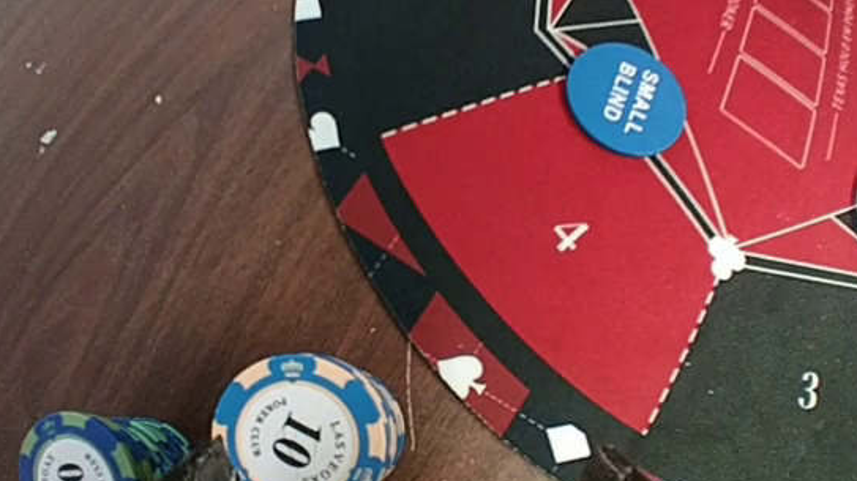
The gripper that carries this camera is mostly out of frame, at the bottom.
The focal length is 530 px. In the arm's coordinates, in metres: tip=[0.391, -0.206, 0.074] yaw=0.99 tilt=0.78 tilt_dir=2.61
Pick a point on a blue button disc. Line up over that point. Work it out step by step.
Blue button disc: pixel (625, 96)
Spot straight below the gripper: (414, 445)
Error right in the image ≈ 0.080 m
Error up in the image ≈ 0.119 m
Image right, in the arm's axes = (cos(yaw), sin(yaw)) = (cos(0.99), sin(0.99)) = (0.549, 0.836)
Image up, in the arm's axes = (-sin(yaw), cos(yaw)) = (-0.836, 0.549)
Move = error right · image right + error up · image up = 0.080 · (0.549, 0.836) + 0.119 · (-0.836, 0.549) = (-0.056, 0.132) m
Target = tip + move = (0.391, -0.206) + (-0.056, 0.132) = (0.335, -0.074) m
Distance to move = √((-0.056)² + 0.132²) = 0.143 m
Lined up before the move (within 0.02 m)? 0.143 ≥ 0.02, so no
